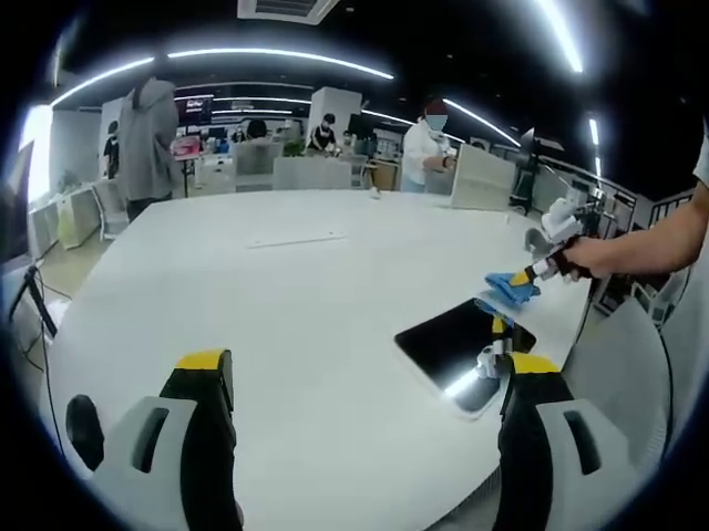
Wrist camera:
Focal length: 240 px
- Checking: how far is pixel <199, 333> from my camera right now?
A: 0.30 metres
B: 0.58 metres
- A
- Roughly how much farther back than pixel <521, 196> is pixel <471, 93>?
A: 0.66 metres
B: 0.15 metres
C: 0.31 metres
D: 1.37 metres
- D
- How far away does pixel <257, 158> sit from the point where this was shot?
A: 5.98 metres
B: 2.25 metres
C: 1.38 metres
D: 3.67 metres
- C
- Tell which is farther away: pixel <530, 319> or pixel <325, 396>.
A: pixel <530, 319>
B: pixel <325, 396>
- A
- Pixel <281, 133> — depth?
A: 2.39 metres
B: 1.34 metres
C: 4.27 metres
D: 0.75 metres
- C
